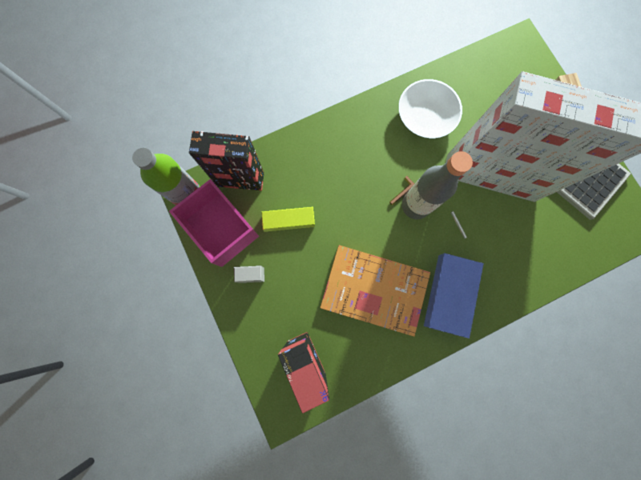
> From the camera, how far is point (471, 295)? Give it in millimeters. Leave out the unit.
671
> the depth at the block at (248, 274)? Give it in millimeters. Leave out the unit.
665
> Say the depth of the hex key at (403, 191). Give it in millimeters. Leave out the unit.
730
> Guess how far the bottle at (435, 186) is from the lens. Give it in millimeters. Leave out the unit.
571
> Q: distance between the bottle at (435, 186) and the block at (248, 274)? Give it in millimeters. Leave out the unit.
358
> What's the distance to the box at (227, 159) from the camera position? Give it in millimeters. Leave out the unit.
581
> Can you estimate how far the box at (227, 159) is from the hex key at (403, 191)? Give it in millimeters. Leave out the unit.
350
> Looking at this photo, what's the depth of point (286, 356)? Give it in millimeters. Leave out the unit.
505
